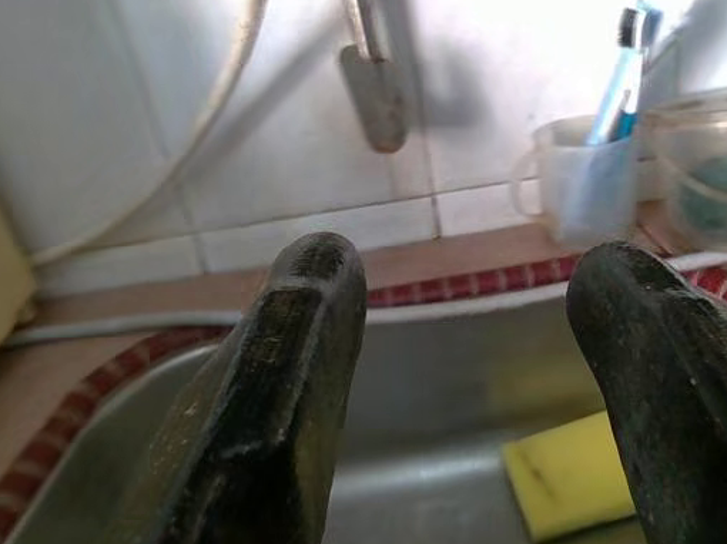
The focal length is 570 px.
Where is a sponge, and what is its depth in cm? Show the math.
Pixel: (563, 472)
Endpoints: (553, 431), (582, 529)
Size in pixels = √((582 − 553)² + (529 − 431)²) = 102 px
True size ≈ 6.8 cm
Depth = focal length × true size ÷ size in pixels = 570 × 6.8 ÷ 102 = 38.0 cm
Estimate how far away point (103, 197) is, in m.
0.428
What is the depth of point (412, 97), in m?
0.418
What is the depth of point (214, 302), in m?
0.416
